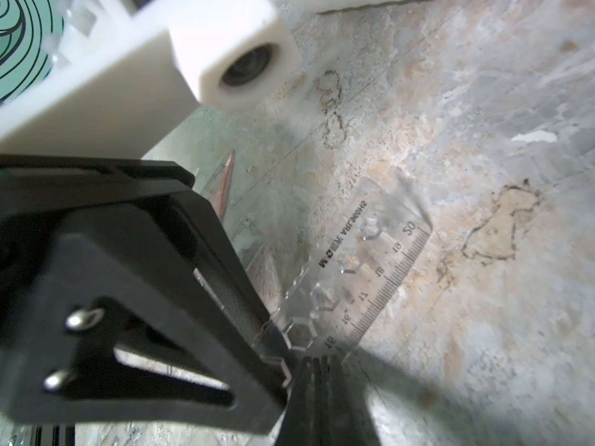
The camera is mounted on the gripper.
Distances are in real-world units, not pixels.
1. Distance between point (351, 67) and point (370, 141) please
4.6 centimeters
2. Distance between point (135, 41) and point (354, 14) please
11.9 centimeters
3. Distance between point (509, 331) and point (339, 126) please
9.8 centimeters
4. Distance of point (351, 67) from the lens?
13.3 centimeters
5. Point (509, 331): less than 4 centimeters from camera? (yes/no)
no
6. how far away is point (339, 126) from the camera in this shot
12.6 centimeters
